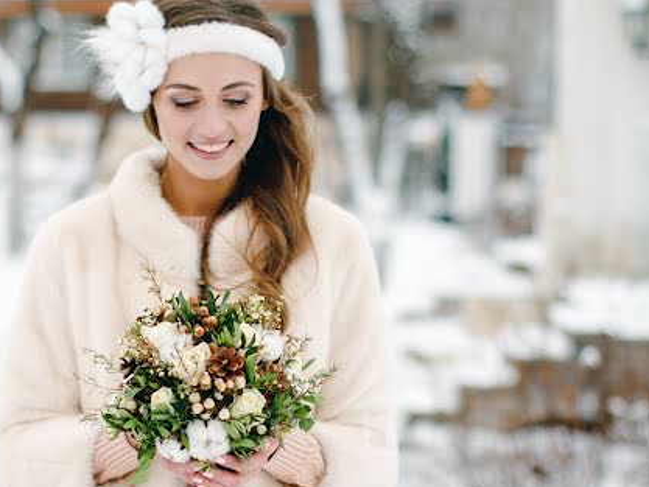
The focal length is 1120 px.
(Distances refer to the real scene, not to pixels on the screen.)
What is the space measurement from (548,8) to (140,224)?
3509 centimetres

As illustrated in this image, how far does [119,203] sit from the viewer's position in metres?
2.35

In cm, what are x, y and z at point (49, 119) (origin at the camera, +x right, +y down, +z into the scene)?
(-730, -331, 2918)

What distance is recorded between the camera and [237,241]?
234 cm

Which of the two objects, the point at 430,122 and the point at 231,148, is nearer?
the point at 231,148

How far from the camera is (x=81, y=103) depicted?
98.5 feet

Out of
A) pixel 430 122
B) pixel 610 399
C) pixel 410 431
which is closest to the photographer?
pixel 610 399

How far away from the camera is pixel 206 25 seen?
2272 mm

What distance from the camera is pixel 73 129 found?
2848 centimetres

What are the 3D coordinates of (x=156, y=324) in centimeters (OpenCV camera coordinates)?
(-31, 15, 205)

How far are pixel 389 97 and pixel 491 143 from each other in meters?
4.50

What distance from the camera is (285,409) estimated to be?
6.66 ft

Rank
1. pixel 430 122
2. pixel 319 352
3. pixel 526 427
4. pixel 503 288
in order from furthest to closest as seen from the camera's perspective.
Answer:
pixel 430 122 > pixel 503 288 > pixel 526 427 > pixel 319 352

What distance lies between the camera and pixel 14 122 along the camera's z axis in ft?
54.7

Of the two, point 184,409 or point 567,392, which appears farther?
point 567,392

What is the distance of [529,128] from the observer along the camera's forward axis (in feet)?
89.9

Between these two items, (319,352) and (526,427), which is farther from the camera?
(526,427)

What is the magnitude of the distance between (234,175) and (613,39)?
8.68 metres

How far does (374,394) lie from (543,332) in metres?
6.50

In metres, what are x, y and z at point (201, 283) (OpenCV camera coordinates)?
(-0.25, 0.08, 2.30)

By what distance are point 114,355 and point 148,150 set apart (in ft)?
1.77

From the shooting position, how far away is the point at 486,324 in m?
10.5

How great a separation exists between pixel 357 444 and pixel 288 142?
26.5 inches
